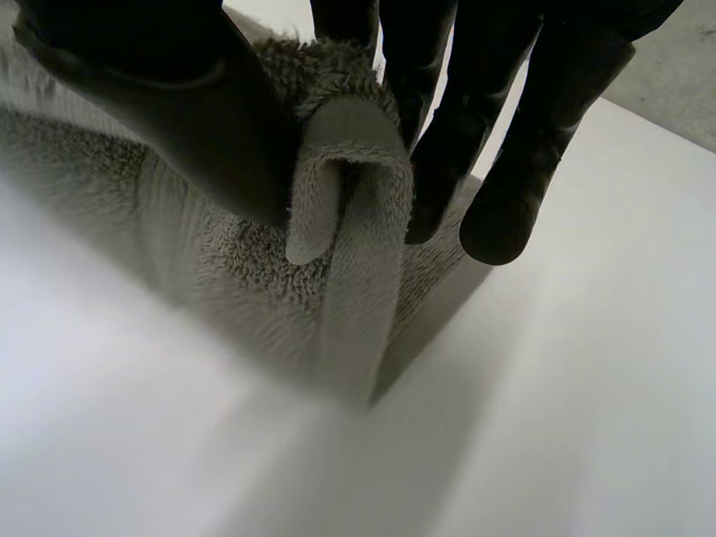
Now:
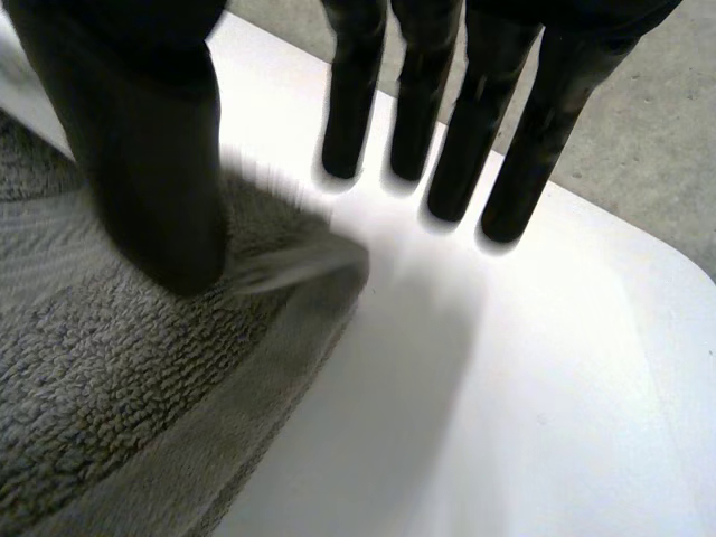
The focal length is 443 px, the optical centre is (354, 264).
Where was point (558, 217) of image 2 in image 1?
[688, 172]
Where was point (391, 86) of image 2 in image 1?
hidden
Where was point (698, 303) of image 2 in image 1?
out of view
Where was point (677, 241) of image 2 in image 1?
out of view
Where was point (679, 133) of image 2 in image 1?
out of view
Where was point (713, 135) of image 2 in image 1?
out of view
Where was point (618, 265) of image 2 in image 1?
out of view
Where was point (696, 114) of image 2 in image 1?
out of view
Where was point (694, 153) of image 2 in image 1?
out of view
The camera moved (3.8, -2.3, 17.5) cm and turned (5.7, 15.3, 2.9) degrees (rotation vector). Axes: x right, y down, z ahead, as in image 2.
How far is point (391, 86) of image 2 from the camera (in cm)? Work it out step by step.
In image 1: hidden, so can't triangulate
Depth ≈ 50.3 cm
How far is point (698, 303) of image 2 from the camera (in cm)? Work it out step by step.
In image 1: out of view, so can't triangulate
Depth ≈ 37.5 cm
